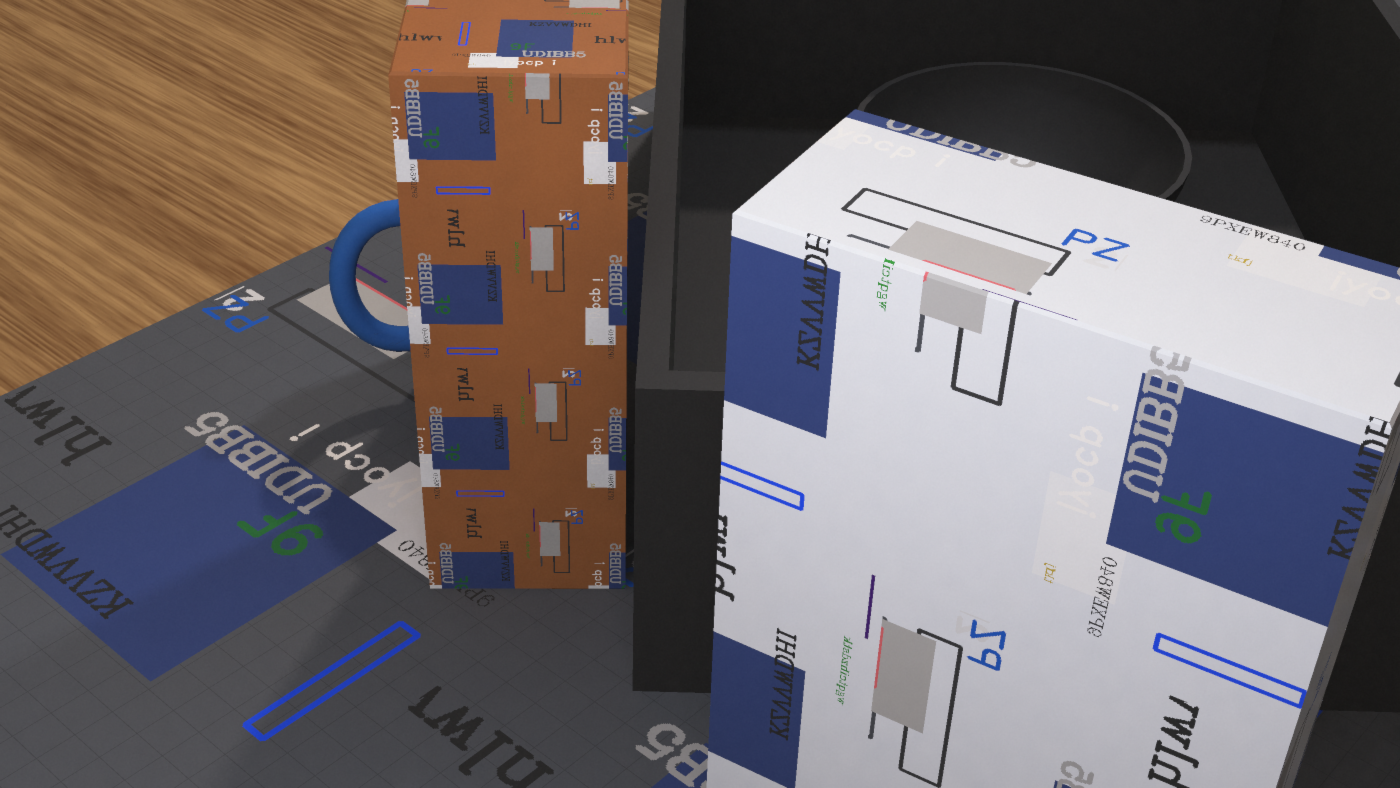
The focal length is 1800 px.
Quick one: the spot at pixel x=968, y=37 nearer the lens than the spot at pixel x=429, y=416? No
Report the depth value at the spot at pixel x=656, y=769. Roughly 54.9 cm
What is the distance between the camera and the box @ x=517, y=284? Roughly 53.9 cm
What distance is the spot at pixel x=641, y=251 from the camera at? Roughly 79.0 cm
